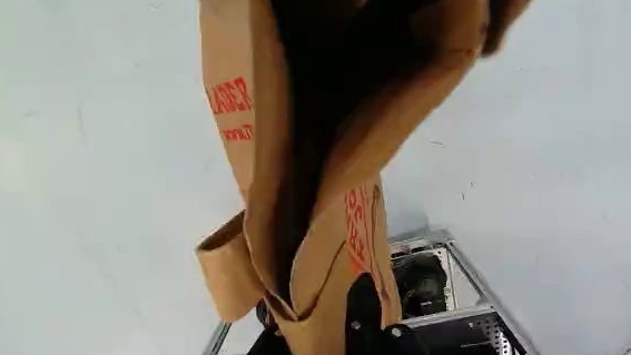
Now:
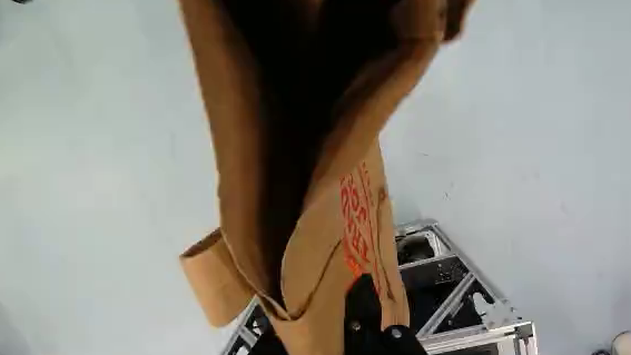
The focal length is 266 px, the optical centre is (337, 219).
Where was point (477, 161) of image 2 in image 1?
[508, 154]
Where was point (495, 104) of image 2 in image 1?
[543, 74]
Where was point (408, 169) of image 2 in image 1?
[417, 163]
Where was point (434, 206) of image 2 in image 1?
[446, 211]
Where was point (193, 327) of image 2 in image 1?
[143, 350]
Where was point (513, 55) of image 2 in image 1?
[575, 3]
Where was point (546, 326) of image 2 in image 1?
[558, 343]
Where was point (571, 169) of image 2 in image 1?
[622, 167]
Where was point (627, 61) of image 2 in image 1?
out of view
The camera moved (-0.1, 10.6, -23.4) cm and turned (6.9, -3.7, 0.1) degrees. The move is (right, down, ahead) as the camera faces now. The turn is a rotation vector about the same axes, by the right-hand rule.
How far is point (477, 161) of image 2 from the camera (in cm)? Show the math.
Match in image 1: (508, 154)
Lens distortion: small
Without the rotation = (508, 154) rotated by (-6.9, 3.7, -0.1) degrees = (529, 185)
Shift in x = 529 − 477 = 52 px
Pixels from centre = 529 − 337 = 192 px
Depth = (focal length × move right − pixels from centre × move ahead) / shift = (266 × (-0.1) − 192 × (-23.4)) / 52 = (-26.6 − (-4492.8)) / 52 = 4466.2 / 52 = 85.9 cm
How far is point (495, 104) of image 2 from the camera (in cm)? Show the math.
Match in image 1: (543, 74)
Lens distortion: small
Without the rotation = (543, 74) rotated by (-6.9, 3.7, -0.1) degrees = (559, 107)
Shift in x = 559 − 495 = 64 px
Pixels from centre = 559 − 337 = 222 px
Depth = (focal length × move right − pixels from centre × move ahead) / shift = (266 × (-0.1) − 222 × (-23.4)) / 64 = (-26.6 − (-5194.8)) / 64 = 5168.2 / 64 = 80.8 cm
